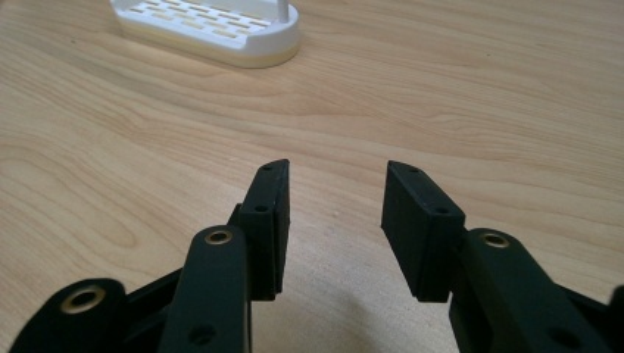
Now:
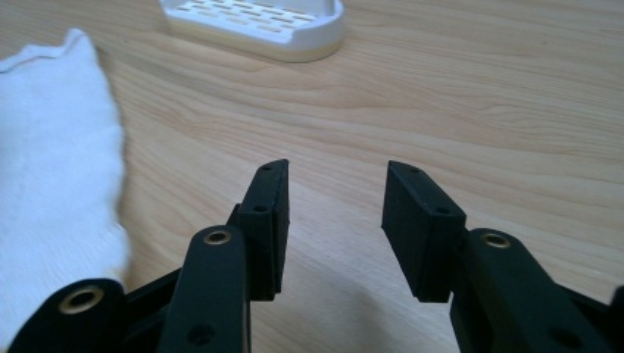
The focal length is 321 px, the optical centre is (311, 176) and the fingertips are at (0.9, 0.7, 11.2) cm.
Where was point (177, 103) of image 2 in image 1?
[126, 108]
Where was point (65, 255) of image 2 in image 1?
out of view
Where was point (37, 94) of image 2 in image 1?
out of view
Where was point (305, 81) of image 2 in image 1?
[259, 87]
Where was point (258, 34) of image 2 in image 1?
[213, 39]
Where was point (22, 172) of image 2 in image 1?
out of view
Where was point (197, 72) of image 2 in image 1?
[149, 76]
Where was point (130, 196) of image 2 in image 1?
[69, 205]
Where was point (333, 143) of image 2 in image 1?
[284, 150]
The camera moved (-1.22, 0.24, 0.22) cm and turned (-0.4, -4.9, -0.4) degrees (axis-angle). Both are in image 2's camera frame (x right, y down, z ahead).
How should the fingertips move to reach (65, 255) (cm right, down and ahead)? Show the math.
In image 1: out of view, so can't triangulate
Estimated depth ≈ 13.3 cm
Right of the camera = (x − centre x) × depth / focal length = (65 − 311) × 13.3 / 321 = -10.2 cm
Down from the camera = (y − centre y) × depth / focal length = (255 − 176) × 13.3 / 321 = 3.3 cm
Offset = (right, down, depth) − fingertips = (-10.2, 3.3, 13.3) − (0.9, 0.7, 11.2) = (-11.1, 2.6, 2.1) cm
Between the fingers? no
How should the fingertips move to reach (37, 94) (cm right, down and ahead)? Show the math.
In image 1: out of view, so can't triangulate
Estimated depth ≈ 21.4 cm
Right of the camera ≈ -18.5 cm
Down from the camera ≈ -5.5 cm
Offset = (right, down, depth) − fingertips = (-18.5, -5.5, 21.4) − (0.9, 0.7, 11.2) = (-19.4, -6.2, 10.2) cm
Between the fingers? no
